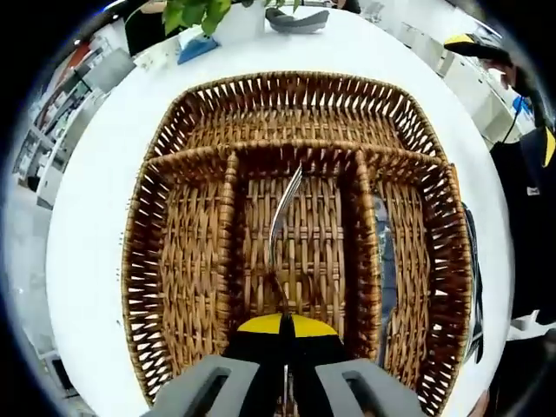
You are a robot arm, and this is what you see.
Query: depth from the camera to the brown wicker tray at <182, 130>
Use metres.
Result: 0.16 metres
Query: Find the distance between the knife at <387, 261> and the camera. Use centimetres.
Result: 13 centimetres
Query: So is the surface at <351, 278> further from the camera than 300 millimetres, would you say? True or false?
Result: false
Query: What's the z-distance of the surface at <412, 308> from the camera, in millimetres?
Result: 120 millimetres
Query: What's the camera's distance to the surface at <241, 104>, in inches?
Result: 7 inches
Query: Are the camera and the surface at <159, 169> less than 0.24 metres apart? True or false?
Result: true
